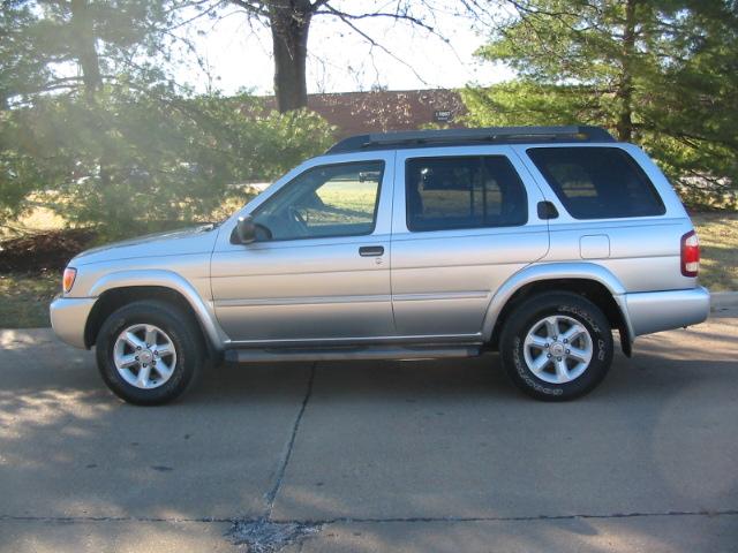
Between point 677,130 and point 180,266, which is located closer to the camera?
point 180,266

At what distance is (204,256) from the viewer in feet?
18.6

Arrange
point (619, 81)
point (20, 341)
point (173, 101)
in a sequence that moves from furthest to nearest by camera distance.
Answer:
1. point (619, 81)
2. point (173, 101)
3. point (20, 341)

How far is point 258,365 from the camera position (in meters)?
6.96

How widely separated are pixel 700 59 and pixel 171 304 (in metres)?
9.45

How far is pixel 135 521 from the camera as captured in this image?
13.3 ft

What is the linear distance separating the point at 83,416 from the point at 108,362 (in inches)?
16.5

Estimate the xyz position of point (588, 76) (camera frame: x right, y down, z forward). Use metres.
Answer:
(3.53, -3.22, 12.80)

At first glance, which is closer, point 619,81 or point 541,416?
point 541,416

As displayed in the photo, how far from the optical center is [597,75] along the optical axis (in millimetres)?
12797

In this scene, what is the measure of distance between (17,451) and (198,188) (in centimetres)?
548

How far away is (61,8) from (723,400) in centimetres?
851

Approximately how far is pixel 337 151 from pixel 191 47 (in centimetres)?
562

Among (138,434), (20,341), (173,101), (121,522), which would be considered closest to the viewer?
(121,522)

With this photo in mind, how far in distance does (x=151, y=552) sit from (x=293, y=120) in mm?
7768

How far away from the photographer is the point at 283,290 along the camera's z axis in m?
5.61

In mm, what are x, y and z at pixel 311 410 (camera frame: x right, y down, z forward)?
(-408, 960, 5691)

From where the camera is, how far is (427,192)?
5727mm

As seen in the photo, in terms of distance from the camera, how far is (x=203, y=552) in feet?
12.2

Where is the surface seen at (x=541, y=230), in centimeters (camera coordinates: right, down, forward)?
(120, -32, 556)

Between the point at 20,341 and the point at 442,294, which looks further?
the point at 20,341

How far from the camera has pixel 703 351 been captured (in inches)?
277

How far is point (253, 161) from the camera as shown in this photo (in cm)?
1045
